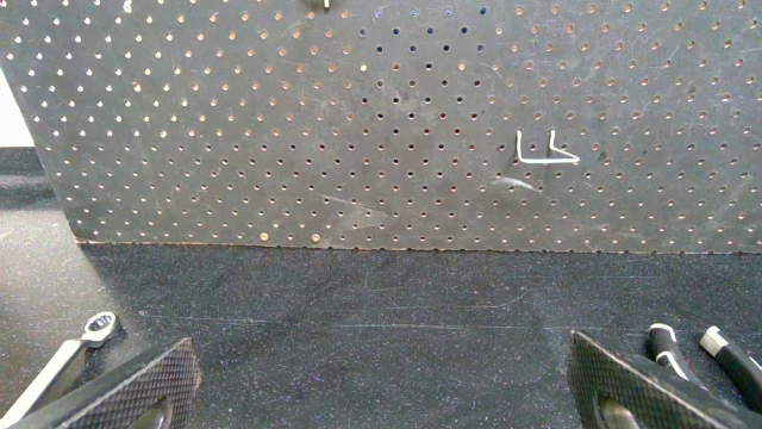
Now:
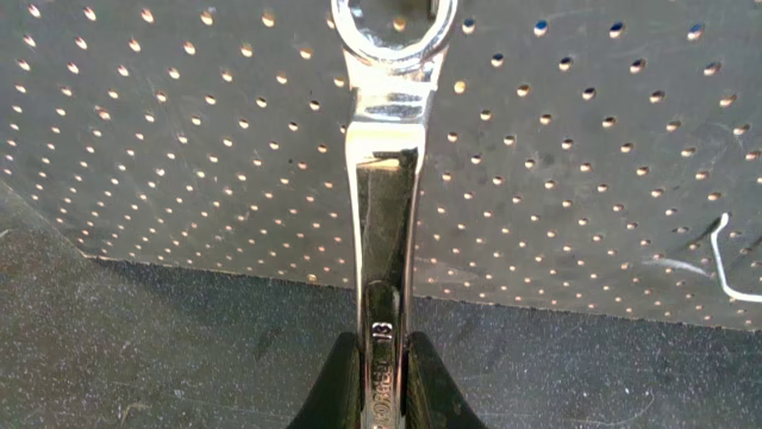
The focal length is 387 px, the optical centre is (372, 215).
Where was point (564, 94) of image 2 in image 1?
[401, 51]
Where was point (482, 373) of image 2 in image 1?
[396, 286]
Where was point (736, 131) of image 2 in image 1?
[494, 68]
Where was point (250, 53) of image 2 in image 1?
[233, 38]
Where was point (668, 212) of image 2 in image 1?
[487, 132]
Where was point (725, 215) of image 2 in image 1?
[519, 131]
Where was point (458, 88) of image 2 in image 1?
[346, 52]
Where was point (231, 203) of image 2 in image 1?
[209, 159]
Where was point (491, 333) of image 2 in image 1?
[404, 265]
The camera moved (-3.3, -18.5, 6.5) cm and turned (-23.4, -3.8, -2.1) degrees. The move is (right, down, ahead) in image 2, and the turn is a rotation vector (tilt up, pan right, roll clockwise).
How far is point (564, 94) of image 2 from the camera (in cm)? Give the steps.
In image 1: (401, 51)
Lens distortion: small
Corrected for the turn = (401, 51) rotated by (23.4, 3.8, 2.1) degrees = (453, -192)
Shift in y = -192 − 94 = -286 px
Pixels from centre = -192 − 215 = -407 px
Depth = (focal length × move down − pixels from centre × move ahead) ÷ shift = (387 × (-18.5) − (-407) × 6.5) ÷ (-286) = (-7159.5 − (-2645.5)) ÷ (-286) = -4514 ÷ (-286) = 15.8 cm
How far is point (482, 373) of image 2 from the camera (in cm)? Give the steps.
In image 1: (396, 286)
Lens distortion: small
Corrected for the turn = (396, 286) rotated by (23.4, 3.8, 2.1) degrees = (423, 127)
Shift in y = 127 − 373 = -246 px
Pixels from centre = 127 − 215 = -88 px
Depth = (focal length × move down − pixels from centre × move ahead) ÷ shift = (387 × (-18.5) − (-88) × 6.5) ÷ (-246) = (-7159.5 − (-572)) ÷ (-246) = -6587.5 ÷ (-246) = 26.8 cm
